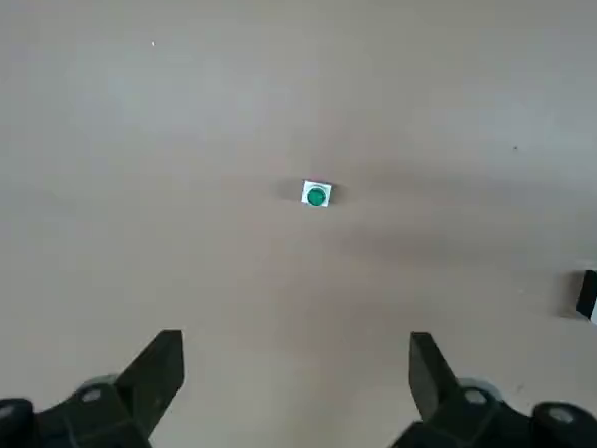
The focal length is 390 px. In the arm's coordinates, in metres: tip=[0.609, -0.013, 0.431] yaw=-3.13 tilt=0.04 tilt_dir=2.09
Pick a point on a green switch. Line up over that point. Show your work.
Green switch: at (315, 196)
Where the gripper would land: (311, 206)
Gap right in the image: about 0.004 m
Gap up in the image: about 0.012 m
Image right, in the arm's axes = (cos(yaw), sin(yaw)) = (cos(-3.13), sin(-3.13)) = (-1.000, -0.012)
Image up, in the arm's axes = (-sin(yaw), cos(yaw)) = (0.012, -1.000)
Move = gap right * image right + gap up * image up = 0.004 * (-1.000, -0.012) + 0.012 * (0.012, -1.000) = (-0.004, -0.012) m
New position = tip + move = (0.609, -0.013) + (-0.004, -0.012) = (0.605, -0.025) m
Distance to move = sqrt((-0.004)^2 + (-0.012)^2) = 0.013 m
Lined up to begin with (within 0.02 m)? 0.013 < 0.02, so yes
